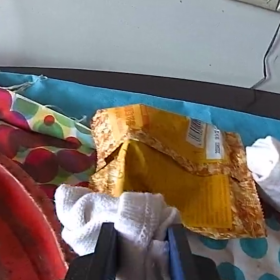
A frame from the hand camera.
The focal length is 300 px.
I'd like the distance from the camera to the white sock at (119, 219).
111 millimetres
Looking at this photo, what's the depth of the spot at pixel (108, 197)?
123 millimetres
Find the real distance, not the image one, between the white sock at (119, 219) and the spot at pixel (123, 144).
89 millimetres
